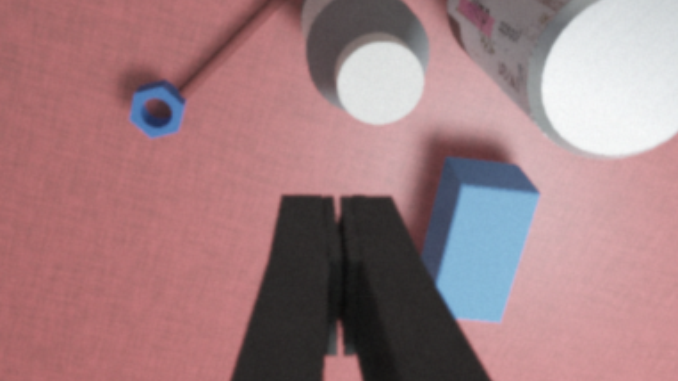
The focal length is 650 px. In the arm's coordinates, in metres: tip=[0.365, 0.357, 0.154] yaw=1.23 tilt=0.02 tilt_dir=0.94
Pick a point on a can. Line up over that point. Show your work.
Can: at (586, 43)
Going straight down, the gripper lands at: (309, 70)
Error right in the image ≈ 0.088 m
Error up in the image ≈ 0.023 m
Image right, in the arm's axes = (cos(yaw), sin(yaw)) = (cos(1.23), sin(1.23)) = (0.334, 0.942)
Image up, in the arm's axes = (-sin(yaw), cos(yaw)) = (-0.942, 0.334)
Move = error right × image right + error up × image up = 0.088 × (0.334, 0.942) + 0.023 × (-0.942, 0.334) = (0.008, 0.091) m
New position = tip + move = (0.365, 0.357) + (0.008, 0.091) = (0.373, 0.448) m
Distance to move = √(0.008² + 0.091²) = 0.091 m
Lined up already (within 0.02 m)? 0.091 ≥ 0.02, so no
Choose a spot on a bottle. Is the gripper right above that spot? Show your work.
Bottle: at (363, 45)
Going straight down, the gripper lands at: (309, 70)
Error right in the image ≈ 0.017 m
Error up in the image ≈ 0.019 m
Image right, in the arm's axes = (cos(yaw), sin(yaw)) = (cos(1.23), sin(1.23)) = (0.334, 0.942)
Image up, in the arm's axes = (-sin(yaw), cos(yaw)) = (-0.942, 0.334)
Move = error right × image right + error up × image up = 0.017 × (0.334, 0.942) + 0.019 × (-0.942, 0.334) = (-0.012, 0.022) m
New position = tip + move = (0.365, 0.357) + (-0.012, 0.022) = (0.353, 0.379) m
Distance to move = √((-0.012)² + 0.022²) = 0.025 m
Lined up (within 0.02 m)? 0.025 ≥ 0.02, so no
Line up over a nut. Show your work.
Nut: at (152, 121)
Going straight down, the gripper lands at: (309, 70)
Error right in the image ≈ -0.079 m
Error up in the image ≈ -0.051 m
Image right, in the arm's axes = (cos(yaw), sin(yaw)) = (cos(1.23), sin(1.23)) = (0.334, 0.942)
Image up, in the arm's axes = (-sin(yaw), cos(yaw)) = (-0.942, 0.334)
Move = error right × image right + error up × image up = -0.079 × (0.334, 0.942) + (-0.051) × (-0.942, 0.334) = (0.022, -0.091) m
New position = tip + move = (0.365, 0.357) + (0.022, -0.091) = (0.387, 0.266) m
Distance to move = √(0.022² + (-0.091)²) = 0.094 m
Lined up already (within 0.02 m)? 0.094 ≥ 0.02, so no
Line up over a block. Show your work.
Block: at (479, 234)
Going straight down, the gripper lands at: (309, 70)
Error right in the image ≈ 0.094 m
Error up in the image ≈ -0.103 m
Image right, in the arm's axes = (cos(yaw), sin(yaw)) = (cos(1.23), sin(1.23)) = (0.334, 0.942)
Image up, in the arm's axes = (-sin(yaw), cos(yaw)) = (-0.942, 0.334)
Move = error right × image right + error up × image up = 0.094 × (0.334, 0.942) + (-0.103) × (-0.942, 0.334) = (0.128, 0.054) m
New position = tip + move = (0.365, 0.357) + (0.128, 0.054) = (0.493, 0.411) m
Distance to move = √(0.128² + 0.054²) = 0.139 m
Lined up already (within 0.02 m)? 0.139 ≥ 0.02, so no
